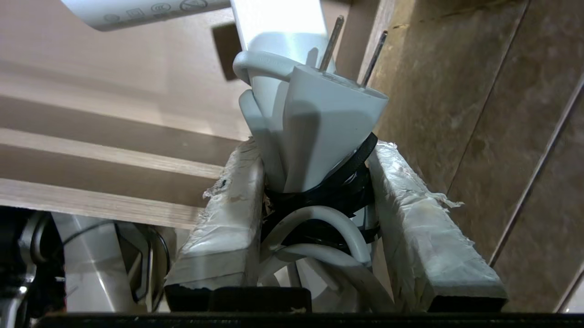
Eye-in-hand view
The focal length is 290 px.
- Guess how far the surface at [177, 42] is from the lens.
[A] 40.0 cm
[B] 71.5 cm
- [A] 40.0 cm
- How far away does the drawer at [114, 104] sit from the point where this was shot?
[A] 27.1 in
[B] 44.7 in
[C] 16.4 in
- [C] 16.4 in
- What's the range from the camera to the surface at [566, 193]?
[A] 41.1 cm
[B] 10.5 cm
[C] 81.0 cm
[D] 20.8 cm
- [D] 20.8 cm
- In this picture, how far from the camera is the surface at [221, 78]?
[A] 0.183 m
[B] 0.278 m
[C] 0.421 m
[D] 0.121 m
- [C] 0.421 m
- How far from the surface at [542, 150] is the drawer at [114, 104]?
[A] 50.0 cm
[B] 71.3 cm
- [A] 50.0 cm
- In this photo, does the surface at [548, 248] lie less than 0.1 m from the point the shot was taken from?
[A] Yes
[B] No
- [B] No
